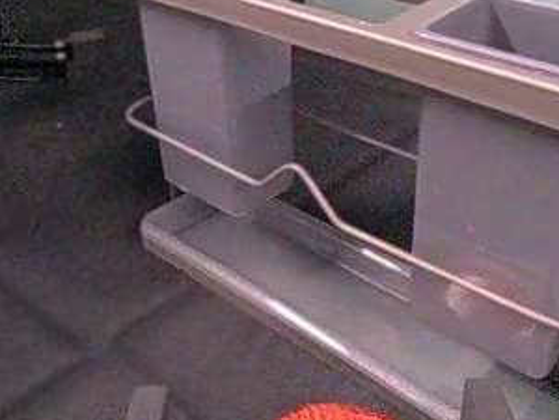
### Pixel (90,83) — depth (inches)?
22.4 inches

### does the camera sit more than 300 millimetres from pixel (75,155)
yes

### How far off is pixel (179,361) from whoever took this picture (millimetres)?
345 millimetres

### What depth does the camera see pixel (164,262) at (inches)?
15.6 inches

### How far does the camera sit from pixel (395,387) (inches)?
12.2 inches

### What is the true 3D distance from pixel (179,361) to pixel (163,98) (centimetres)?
12.3 centimetres

